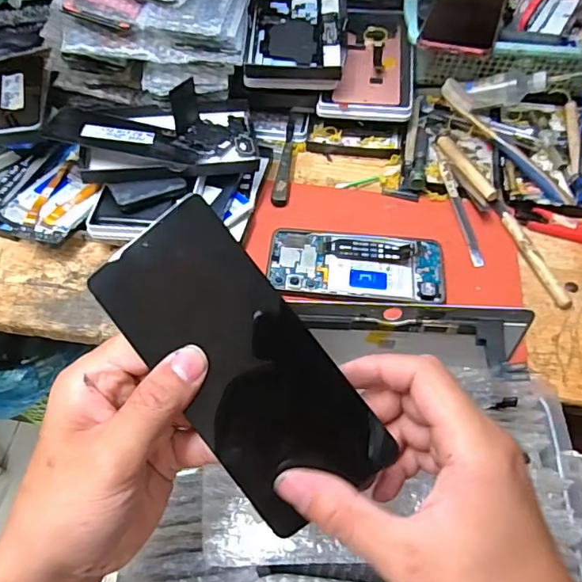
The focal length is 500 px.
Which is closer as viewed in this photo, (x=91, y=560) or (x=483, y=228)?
(x=91, y=560)

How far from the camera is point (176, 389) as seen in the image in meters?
0.222

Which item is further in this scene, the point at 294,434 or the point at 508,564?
the point at 294,434

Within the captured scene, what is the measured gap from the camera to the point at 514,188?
552mm

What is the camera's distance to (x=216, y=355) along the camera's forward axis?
47.5cm

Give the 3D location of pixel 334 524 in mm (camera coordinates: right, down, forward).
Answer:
(18, 103, 217)

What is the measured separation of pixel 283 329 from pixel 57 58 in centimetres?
38.5

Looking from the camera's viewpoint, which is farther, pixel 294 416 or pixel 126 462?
pixel 294 416

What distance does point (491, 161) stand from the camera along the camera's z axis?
575 millimetres

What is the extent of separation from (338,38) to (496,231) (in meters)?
0.267

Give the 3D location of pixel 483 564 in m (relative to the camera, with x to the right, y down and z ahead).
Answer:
(0.076, 0.111, 0.205)

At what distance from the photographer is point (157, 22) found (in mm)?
491

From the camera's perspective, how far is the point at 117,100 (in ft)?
1.841

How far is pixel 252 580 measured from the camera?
294 mm

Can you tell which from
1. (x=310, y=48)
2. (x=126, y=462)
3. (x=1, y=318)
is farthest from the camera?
(x=310, y=48)

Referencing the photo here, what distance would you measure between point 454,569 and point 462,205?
15.43 inches

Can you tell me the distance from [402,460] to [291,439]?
0.198 metres

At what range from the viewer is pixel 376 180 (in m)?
0.559

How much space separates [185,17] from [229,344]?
314mm

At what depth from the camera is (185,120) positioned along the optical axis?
52.0cm

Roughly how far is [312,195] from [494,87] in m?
0.234

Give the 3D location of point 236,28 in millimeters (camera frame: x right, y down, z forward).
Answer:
(-58, -257, 518)

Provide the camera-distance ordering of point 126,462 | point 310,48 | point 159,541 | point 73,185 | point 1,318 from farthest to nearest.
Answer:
point 310,48 > point 73,185 > point 1,318 > point 159,541 > point 126,462
